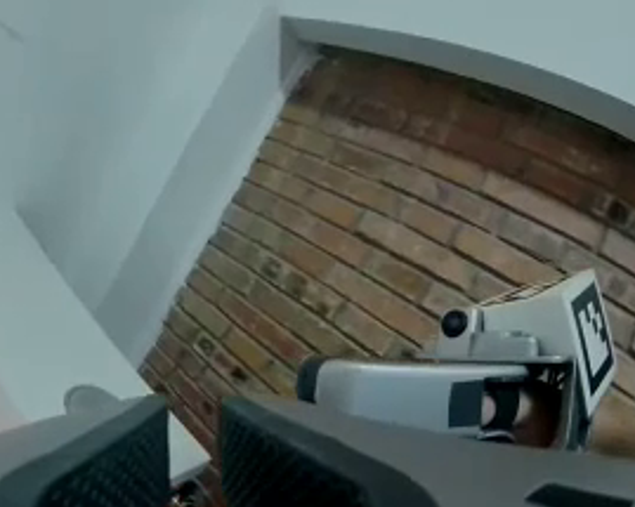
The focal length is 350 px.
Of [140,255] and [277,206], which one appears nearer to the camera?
[140,255]

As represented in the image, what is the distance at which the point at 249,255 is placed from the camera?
789mm

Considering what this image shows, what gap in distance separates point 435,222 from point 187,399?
0.650 m

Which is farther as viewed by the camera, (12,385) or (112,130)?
(112,130)

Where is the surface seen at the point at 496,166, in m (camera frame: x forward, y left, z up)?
(0.676, -0.342, 0.154)

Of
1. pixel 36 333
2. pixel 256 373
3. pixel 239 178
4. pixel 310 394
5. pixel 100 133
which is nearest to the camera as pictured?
pixel 310 394

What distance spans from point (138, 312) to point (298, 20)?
30.38 inches

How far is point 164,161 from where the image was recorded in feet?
2.152

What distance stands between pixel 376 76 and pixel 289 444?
2.735 ft

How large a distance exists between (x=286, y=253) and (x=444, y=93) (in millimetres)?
470

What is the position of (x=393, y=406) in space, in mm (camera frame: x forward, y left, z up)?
(139, -31, -58)

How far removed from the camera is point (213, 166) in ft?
2.455

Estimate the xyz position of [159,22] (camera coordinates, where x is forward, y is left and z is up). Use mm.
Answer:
(598, 297, 487)

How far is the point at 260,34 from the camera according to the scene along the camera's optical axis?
0.683m

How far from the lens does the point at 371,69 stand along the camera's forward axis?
781 mm

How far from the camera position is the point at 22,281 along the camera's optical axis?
35.4 cm

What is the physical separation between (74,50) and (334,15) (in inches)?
20.56

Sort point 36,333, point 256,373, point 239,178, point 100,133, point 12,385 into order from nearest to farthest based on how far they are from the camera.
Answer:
point 12,385 → point 36,333 → point 100,133 → point 256,373 → point 239,178

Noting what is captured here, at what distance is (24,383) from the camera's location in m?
0.233

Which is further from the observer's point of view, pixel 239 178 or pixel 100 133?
pixel 239 178

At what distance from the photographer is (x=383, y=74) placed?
0.770 m

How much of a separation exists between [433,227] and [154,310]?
646 mm

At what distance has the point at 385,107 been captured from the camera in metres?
0.758
